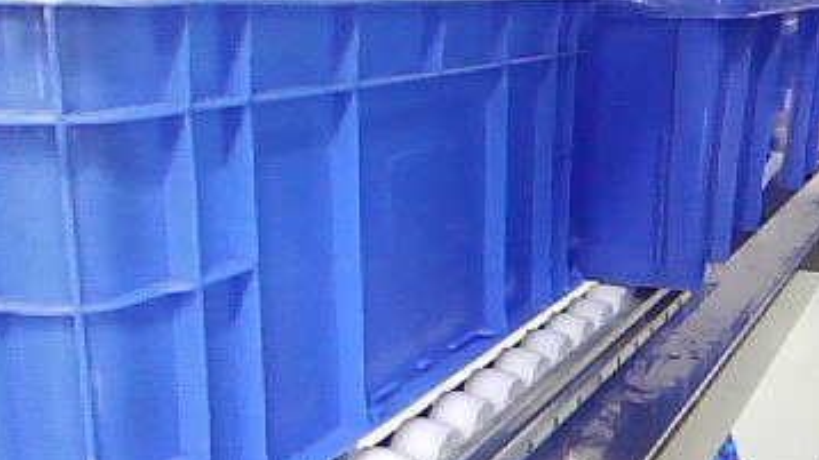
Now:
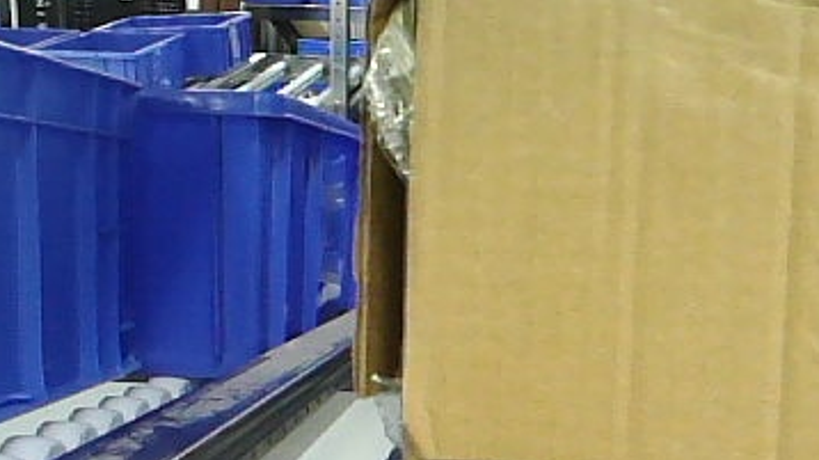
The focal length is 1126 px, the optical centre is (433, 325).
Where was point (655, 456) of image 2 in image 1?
out of view
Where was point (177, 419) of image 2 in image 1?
[641, 390]
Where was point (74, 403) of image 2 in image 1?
[527, 328]
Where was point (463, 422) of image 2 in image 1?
out of view
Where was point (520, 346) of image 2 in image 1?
out of view
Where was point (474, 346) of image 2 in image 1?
out of view
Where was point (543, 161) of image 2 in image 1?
out of view
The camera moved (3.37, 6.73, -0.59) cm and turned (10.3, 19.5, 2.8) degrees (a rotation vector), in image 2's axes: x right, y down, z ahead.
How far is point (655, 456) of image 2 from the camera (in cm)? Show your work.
Match in image 1: out of view, so can't triangulate
Depth by eye ≈ 32.4 cm
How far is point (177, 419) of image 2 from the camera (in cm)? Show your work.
Match in image 1: (641, 390)
Lens distortion: small
Without the rotation = (641, 390) rotated by (-10.3, -19.5, -2.8) degrees = (262, 598)
Shift in y = 598 - 419 = 179 px
Pixels from centre = 598 - 325 = 273 px
Depth = (focal length × move down - pixels from centre × move ahead) / shift = (1126 × 6.73 - 273 × (-0.59)) / 179 = (7577.98 - (-161.07)) / 179 = 7739.05 / 179 = 43.2 cm
